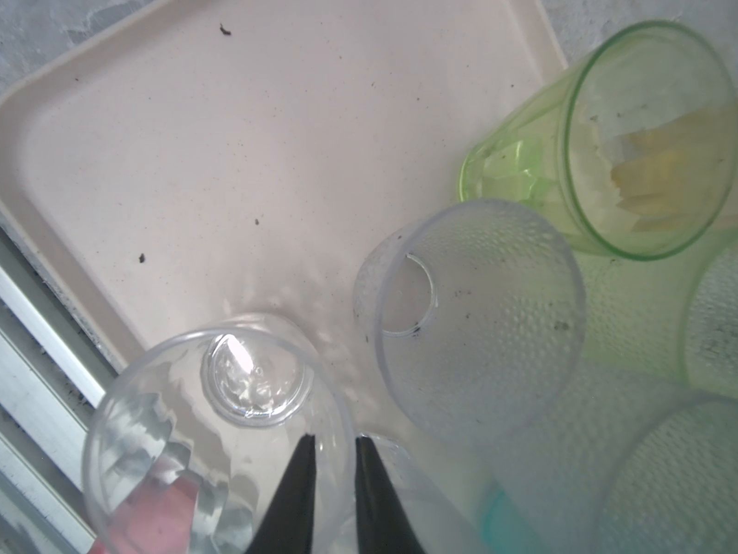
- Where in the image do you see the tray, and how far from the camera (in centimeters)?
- (203, 143), 14 centimetres
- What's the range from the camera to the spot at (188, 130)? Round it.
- 14 centimetres
